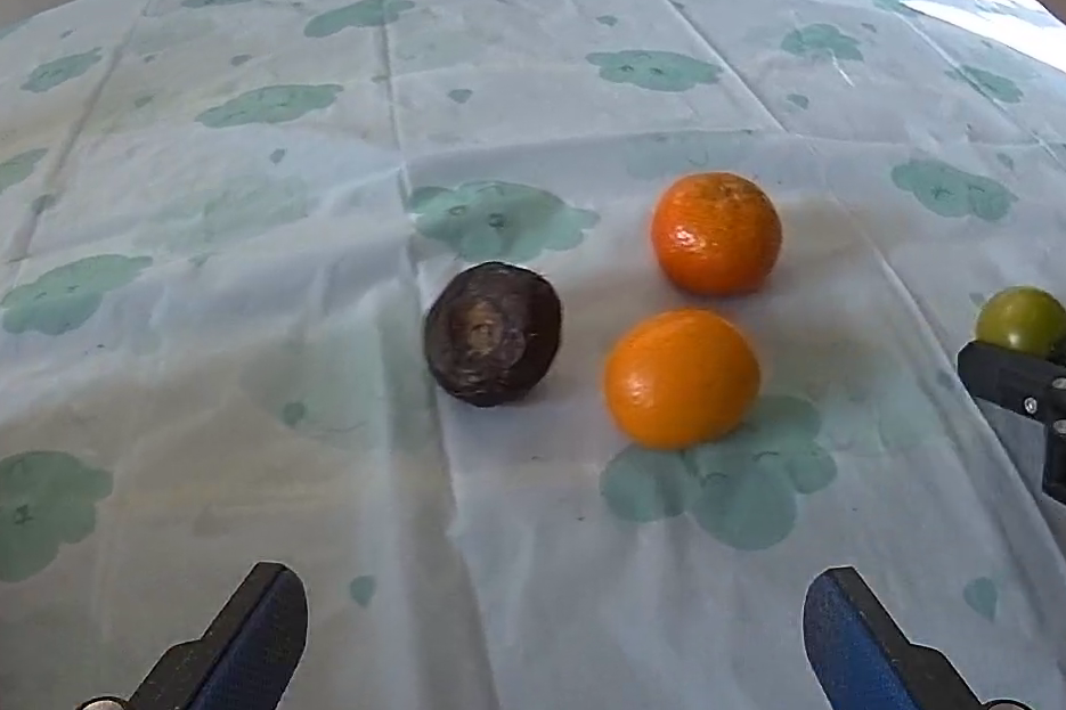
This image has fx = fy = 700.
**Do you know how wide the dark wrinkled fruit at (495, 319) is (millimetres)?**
36

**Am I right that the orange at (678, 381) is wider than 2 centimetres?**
yes

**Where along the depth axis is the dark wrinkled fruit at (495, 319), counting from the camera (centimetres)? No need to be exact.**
18

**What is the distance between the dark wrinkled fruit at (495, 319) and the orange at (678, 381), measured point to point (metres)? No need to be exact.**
0.05

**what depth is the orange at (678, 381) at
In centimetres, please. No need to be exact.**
17

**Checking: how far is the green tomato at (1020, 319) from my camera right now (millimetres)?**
186

